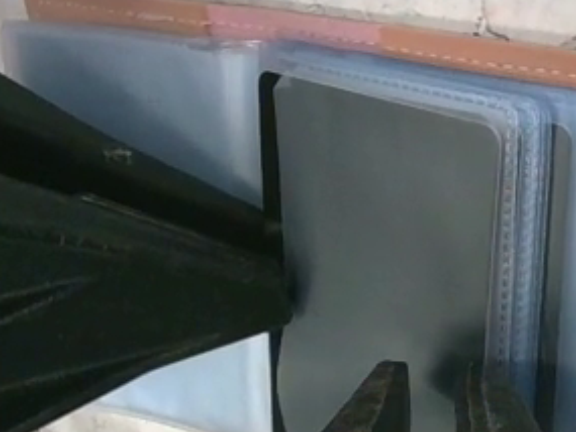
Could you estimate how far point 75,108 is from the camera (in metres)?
0.20

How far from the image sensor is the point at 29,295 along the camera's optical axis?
0.512 ft

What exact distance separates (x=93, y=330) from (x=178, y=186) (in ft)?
0.10

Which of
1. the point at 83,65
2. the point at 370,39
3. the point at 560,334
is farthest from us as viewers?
the point at 83,65

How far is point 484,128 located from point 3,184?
2.98 inches

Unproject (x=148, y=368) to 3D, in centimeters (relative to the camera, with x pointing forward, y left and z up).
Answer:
(17.2, 2.5, -2.9)

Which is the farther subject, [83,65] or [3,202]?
[83,65]

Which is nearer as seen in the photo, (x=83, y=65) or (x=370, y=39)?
(x=370, y=39)

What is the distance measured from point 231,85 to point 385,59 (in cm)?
3.4

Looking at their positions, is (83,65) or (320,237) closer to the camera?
(320,237)

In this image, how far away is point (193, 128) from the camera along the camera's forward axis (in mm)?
184

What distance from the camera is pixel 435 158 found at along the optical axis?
0.14 metres

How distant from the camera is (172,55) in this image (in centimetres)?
18.1

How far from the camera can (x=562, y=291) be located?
133 mm

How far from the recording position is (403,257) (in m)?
0.15

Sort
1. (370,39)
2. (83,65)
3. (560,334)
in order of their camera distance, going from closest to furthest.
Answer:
(560,334), (370,39), (83,65)

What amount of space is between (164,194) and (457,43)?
0.06m

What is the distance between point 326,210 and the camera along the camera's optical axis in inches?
6.49

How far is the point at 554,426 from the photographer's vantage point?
0.14 m

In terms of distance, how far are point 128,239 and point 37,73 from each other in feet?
0.21

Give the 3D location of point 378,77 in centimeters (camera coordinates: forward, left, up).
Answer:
(14.8, -1.6, 2.3)

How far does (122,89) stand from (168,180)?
2.9 centimetres

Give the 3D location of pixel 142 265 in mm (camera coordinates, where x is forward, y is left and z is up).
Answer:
(158, 24, -9)
